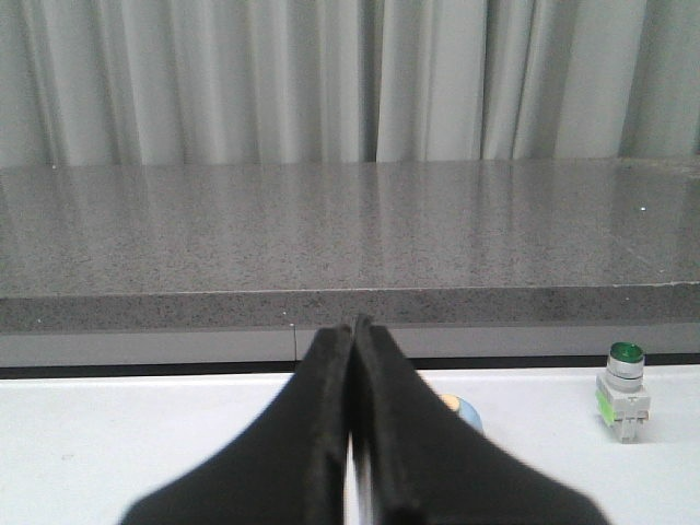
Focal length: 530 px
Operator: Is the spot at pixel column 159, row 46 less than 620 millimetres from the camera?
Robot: no
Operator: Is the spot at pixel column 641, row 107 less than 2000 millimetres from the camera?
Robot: yes
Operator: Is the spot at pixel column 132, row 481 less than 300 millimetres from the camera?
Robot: no
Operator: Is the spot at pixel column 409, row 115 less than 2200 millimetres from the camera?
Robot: yes
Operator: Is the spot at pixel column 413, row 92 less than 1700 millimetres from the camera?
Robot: yes
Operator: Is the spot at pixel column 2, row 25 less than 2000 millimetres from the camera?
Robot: yes
